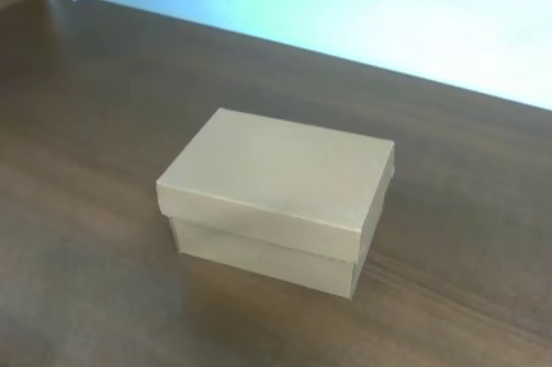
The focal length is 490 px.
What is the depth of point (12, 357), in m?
0.443
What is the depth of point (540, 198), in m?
0.590
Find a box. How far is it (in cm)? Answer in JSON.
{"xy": [272, 185], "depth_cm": 45.2}
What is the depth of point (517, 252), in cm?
52.9
